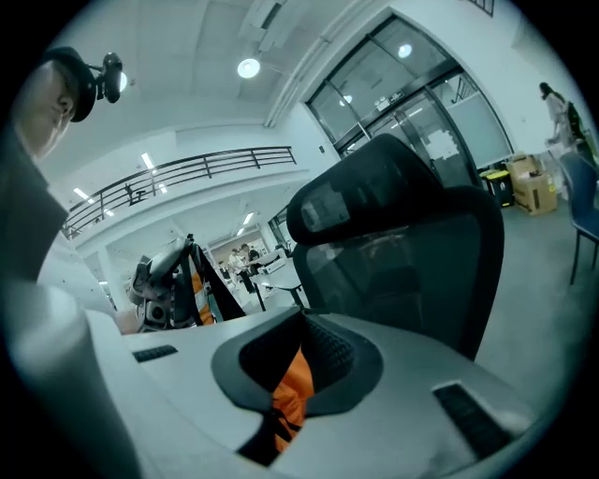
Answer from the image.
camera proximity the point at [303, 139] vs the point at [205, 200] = The point at [205, 200]
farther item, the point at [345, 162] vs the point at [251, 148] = The point at [251, 148]
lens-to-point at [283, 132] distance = 4.17 meters
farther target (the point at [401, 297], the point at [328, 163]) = The point at [328, 163]
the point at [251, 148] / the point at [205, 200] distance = 2.11 meters
